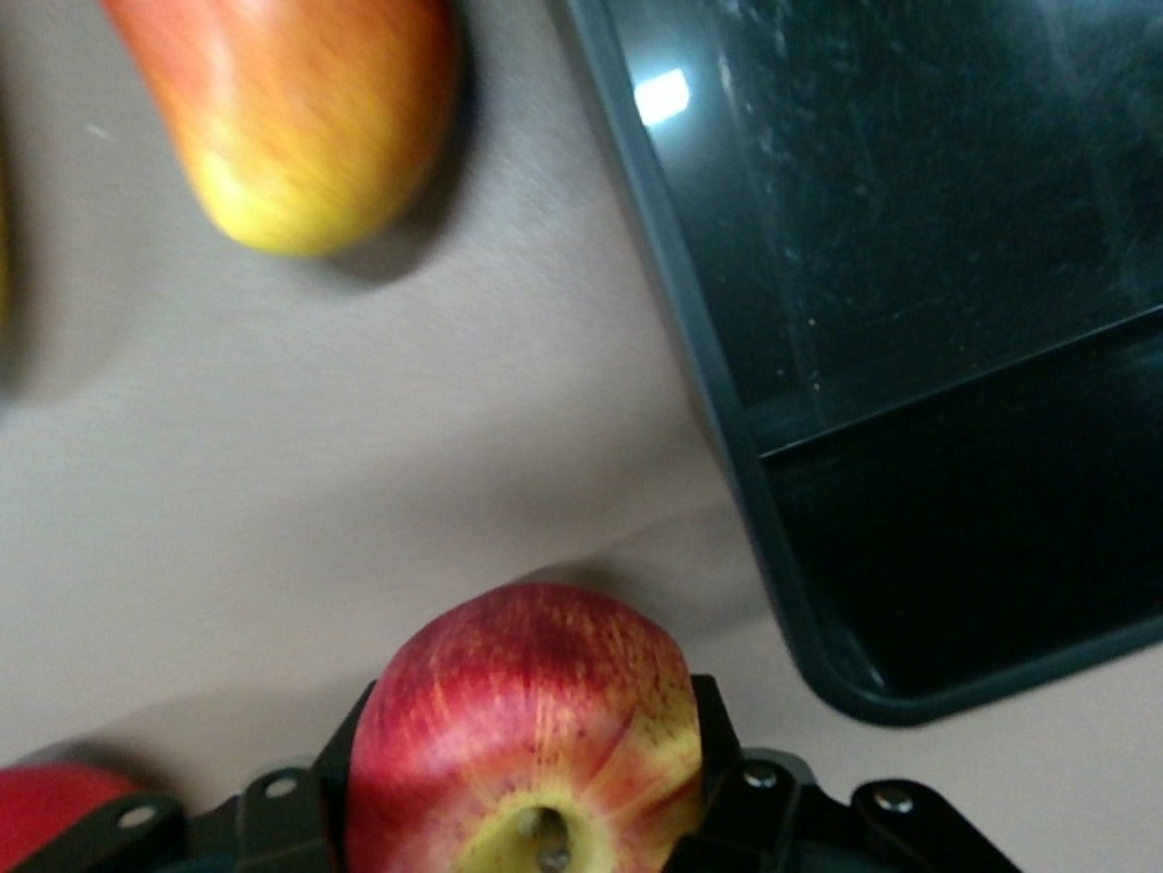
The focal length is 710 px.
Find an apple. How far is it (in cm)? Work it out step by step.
Location: (527, 744)
Opposite edges: (357, 727), (698, 727)
Size in pixels = 698 - 357 = 341 px
True size: about 6.1 cm
Distance = focal length * true size / size in pixels = 710 * 6.1 / 341 = 12.7 cm
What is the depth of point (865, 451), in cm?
16.0
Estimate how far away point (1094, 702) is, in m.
0.191
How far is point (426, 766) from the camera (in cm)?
11.7
